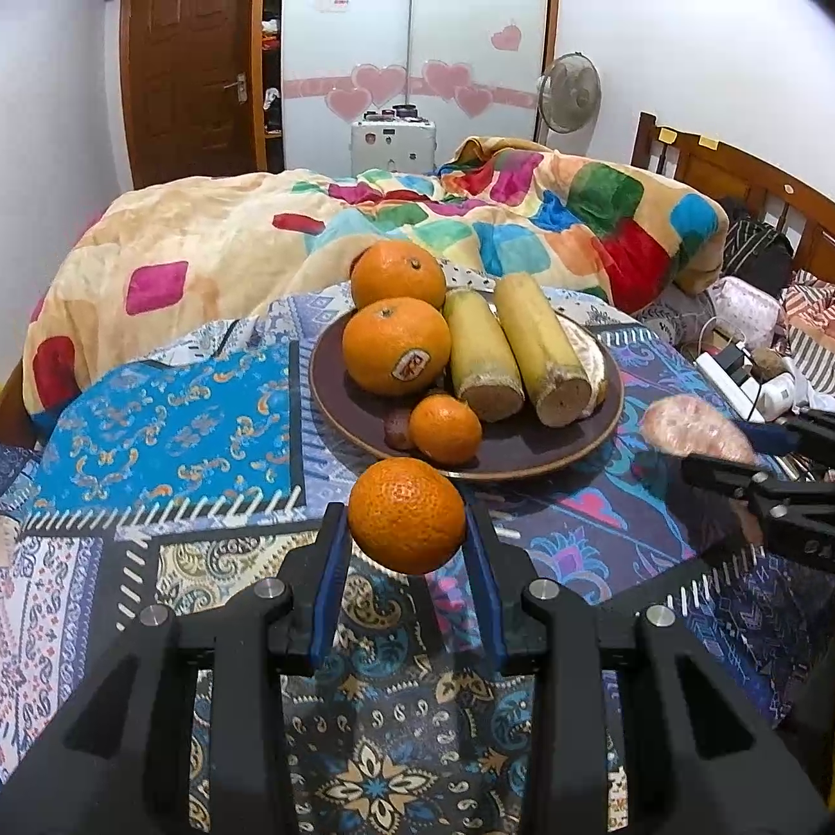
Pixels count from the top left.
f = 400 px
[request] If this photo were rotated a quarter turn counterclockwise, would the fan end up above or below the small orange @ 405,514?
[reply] above
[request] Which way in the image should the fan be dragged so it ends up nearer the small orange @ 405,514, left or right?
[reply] left
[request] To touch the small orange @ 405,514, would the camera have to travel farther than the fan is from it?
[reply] no
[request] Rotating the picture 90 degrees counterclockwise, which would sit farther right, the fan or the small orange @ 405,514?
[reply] the small orange
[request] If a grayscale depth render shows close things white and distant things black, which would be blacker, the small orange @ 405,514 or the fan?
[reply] the fan
